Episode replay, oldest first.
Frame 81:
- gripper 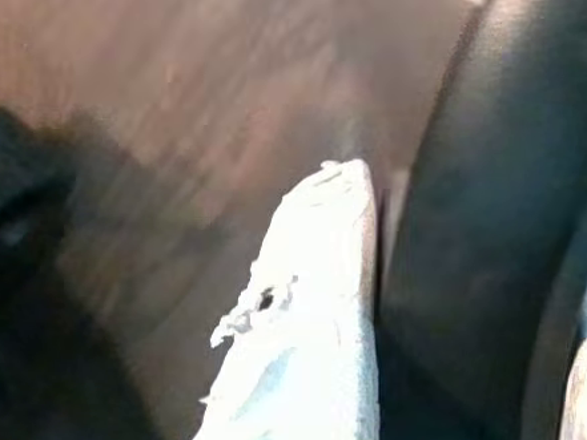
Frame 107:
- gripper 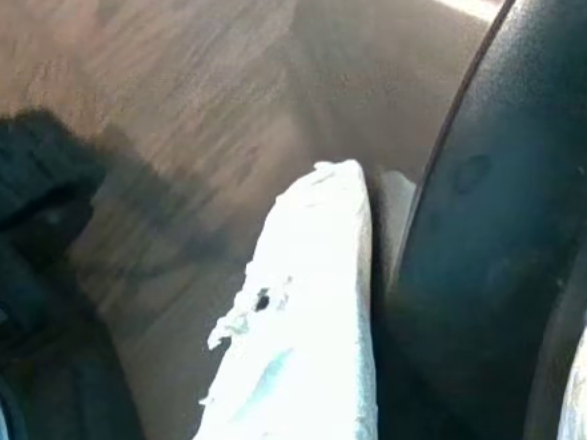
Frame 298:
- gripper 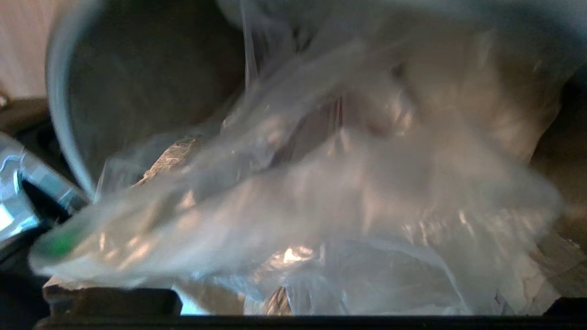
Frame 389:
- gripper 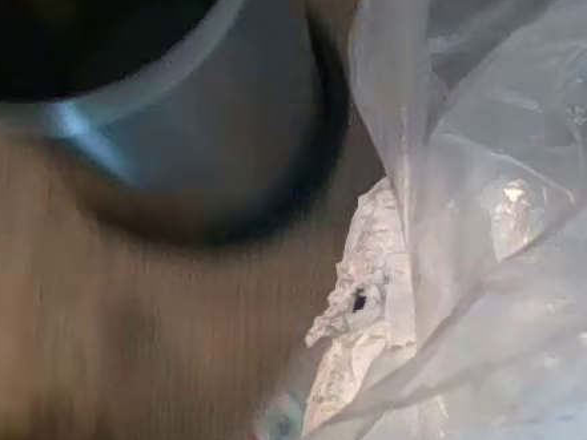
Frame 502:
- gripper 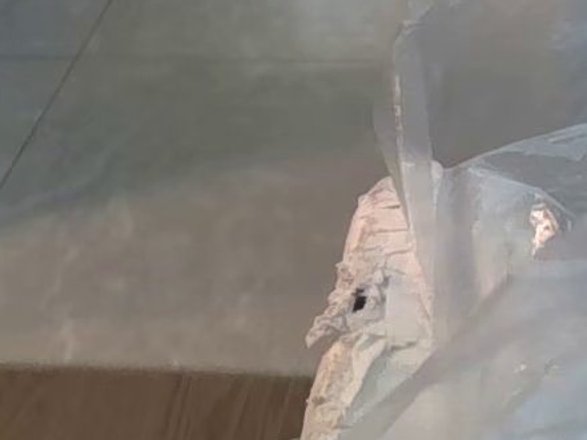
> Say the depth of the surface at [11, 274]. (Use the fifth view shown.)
41.6 in
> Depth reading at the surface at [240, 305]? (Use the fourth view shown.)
25.2 in
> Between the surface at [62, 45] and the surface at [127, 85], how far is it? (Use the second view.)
2.1 in
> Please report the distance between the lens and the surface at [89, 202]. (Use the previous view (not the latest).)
24.1 in
